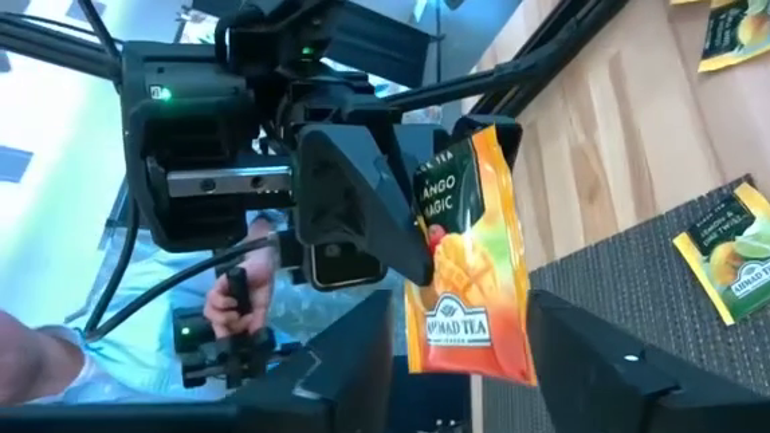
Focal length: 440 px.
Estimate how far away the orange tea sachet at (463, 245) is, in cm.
14.8
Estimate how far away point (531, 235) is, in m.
0.520
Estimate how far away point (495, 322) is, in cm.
13.5
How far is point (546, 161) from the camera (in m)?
0.520
